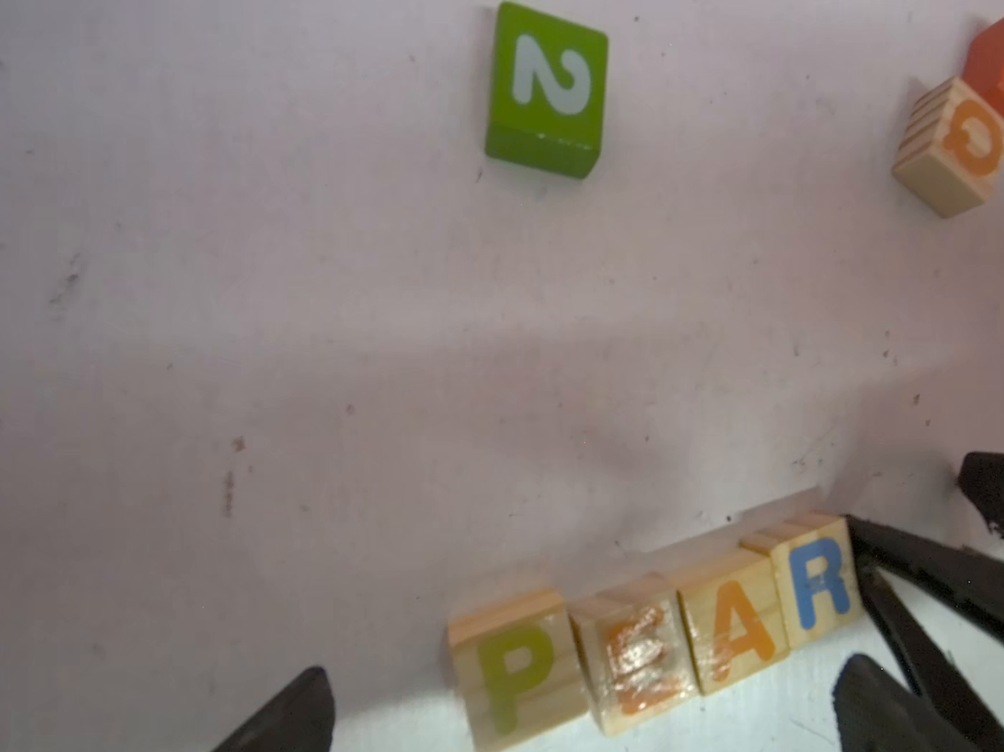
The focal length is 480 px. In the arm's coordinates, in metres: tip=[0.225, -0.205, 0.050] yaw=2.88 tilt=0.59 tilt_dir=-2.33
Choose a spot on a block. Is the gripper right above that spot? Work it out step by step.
Block: pixel (737, 628)
Spot straight below the gripper: (532, 644)
Error right in the picture ≈ 0.058 m
Error up in the picture ≈ -0.002 m
Picture right, in the arm's axes = (cos(yaw), sin(yaw)) = (cos(2.88), sin(2.88)) = (-0.966, 0.259)
Picture up, in the arm's axes = (-sin(yaw), cos(yaw)) = (-0.259, -0.966)
Move = error right × picture right + error up × picture up = 0.058 × (-0.966, 0.259) + (-0.002) × (-0.259, -0.966) = (-0.056, 0.017) m
New position = tip + move = (0.225, -0.205) + (-0.056, 0.017) = (0.169, -0.188) m
Distance to move = √((-0.056)² + 0.017²) = 0.059 m
Lined up (within 0.02 m)? 0.059 ≥ 0.02, so no
